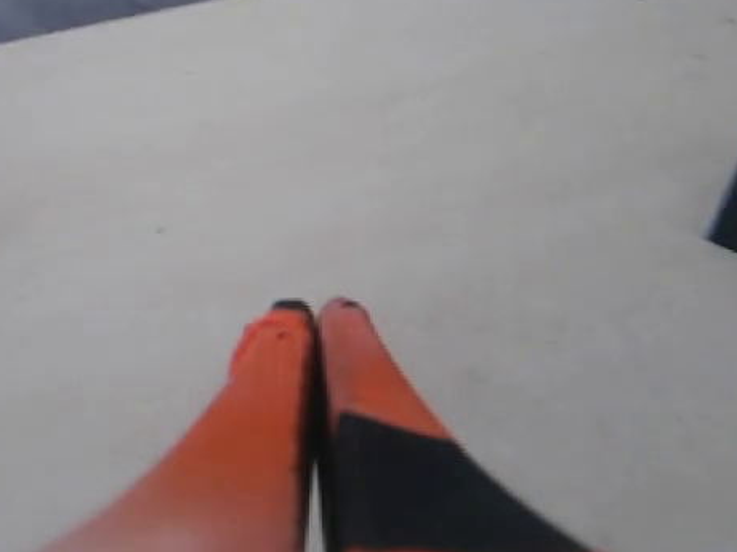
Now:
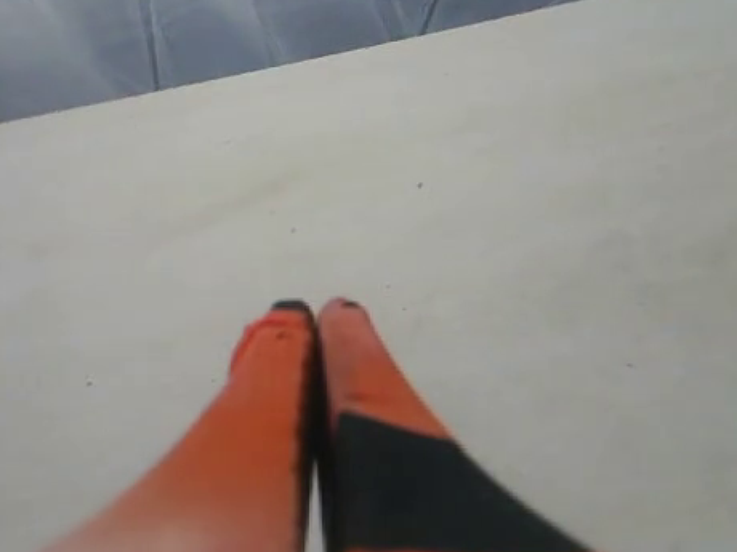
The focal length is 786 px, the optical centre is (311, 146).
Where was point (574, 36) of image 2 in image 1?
[302, 23]
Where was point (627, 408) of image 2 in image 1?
hidden
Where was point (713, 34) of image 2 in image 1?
[427, 32]
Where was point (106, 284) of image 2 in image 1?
out of view
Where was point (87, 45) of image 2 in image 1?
out of view
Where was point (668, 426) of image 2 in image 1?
hidden
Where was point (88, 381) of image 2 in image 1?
out of view
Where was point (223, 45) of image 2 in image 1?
out of view
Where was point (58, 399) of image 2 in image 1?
out of view
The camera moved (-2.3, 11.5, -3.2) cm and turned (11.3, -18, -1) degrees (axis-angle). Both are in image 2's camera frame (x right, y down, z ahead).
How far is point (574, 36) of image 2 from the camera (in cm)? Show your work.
Match in image 1: (302, 23)
Lens distortion: small
Without the rotation = (302, 23) rotated by (-11.3, 18, 1) degrees = (557, 180)
Parallax in y = 180 - 36 = 144 px
Pixels from centre = 180 - 146 = 34 px
Depth = (focal length · move down - pixels from centre · move ahead) / parallax = (786 · 11.5 - 34 · (-3.2)) / 144 = (9039 - (-108.8)) / 144 = 9147.8 / 144 = 63.5 cm
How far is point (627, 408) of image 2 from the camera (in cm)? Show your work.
Match in image 1: hidden, so can't triangulate
Depth by eye ≈ 32.4 cm
